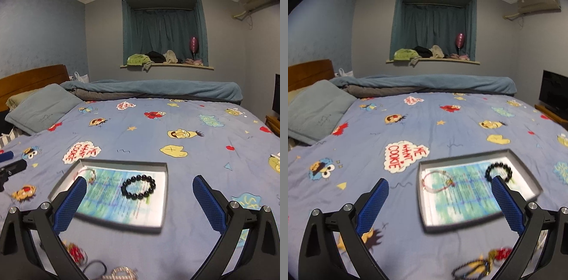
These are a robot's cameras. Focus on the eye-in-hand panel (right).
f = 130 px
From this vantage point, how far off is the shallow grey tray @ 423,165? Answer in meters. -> approximately 0.371 m
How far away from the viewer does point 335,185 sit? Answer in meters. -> approximately 0.308 m
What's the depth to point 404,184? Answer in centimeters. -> approximately 33.1 cm
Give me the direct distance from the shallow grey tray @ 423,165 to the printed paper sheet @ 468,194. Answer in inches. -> approximately 5.8 in
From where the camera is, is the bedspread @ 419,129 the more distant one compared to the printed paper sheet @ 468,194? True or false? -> true
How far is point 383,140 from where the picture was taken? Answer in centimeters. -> approximately 50.9 cm
